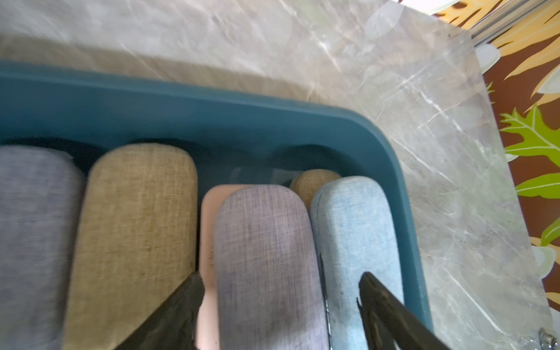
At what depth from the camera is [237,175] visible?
0.17 meters

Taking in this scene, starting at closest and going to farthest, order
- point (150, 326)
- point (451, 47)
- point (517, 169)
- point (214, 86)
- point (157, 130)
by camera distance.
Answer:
point (150, 326) → point (157, 130) → point (214, 86) → point (451, 47) → point (517, 169)

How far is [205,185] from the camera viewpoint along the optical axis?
163mm

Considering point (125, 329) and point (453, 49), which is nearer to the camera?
point (125, 329)

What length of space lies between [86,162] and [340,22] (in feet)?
1.03

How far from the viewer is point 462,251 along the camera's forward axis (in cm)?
27.3

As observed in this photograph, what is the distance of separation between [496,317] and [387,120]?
290 mm

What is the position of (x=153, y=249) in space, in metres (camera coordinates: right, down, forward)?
(-0.072, 0.039, 0.114)

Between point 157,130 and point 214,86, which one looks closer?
point 157,130

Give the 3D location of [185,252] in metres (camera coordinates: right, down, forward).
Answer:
(-0.058, 0.044, 0.123)

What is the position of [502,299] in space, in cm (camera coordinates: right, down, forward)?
(31.4, 16.4, 28.4)

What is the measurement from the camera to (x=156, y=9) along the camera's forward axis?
0.18m

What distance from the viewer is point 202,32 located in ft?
0.64

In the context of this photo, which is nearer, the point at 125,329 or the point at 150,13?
the point at 125,329

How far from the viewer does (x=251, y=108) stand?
122 mm

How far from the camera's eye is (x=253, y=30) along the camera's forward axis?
0.22m

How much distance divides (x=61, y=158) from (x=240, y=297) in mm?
128

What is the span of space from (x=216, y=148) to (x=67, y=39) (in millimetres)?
140

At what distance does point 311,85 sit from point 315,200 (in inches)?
5.98

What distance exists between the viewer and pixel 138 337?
0.06m

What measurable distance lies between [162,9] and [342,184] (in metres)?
0.22

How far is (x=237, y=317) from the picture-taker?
10.1 cm

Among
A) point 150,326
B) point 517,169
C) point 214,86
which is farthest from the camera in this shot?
point 517,169
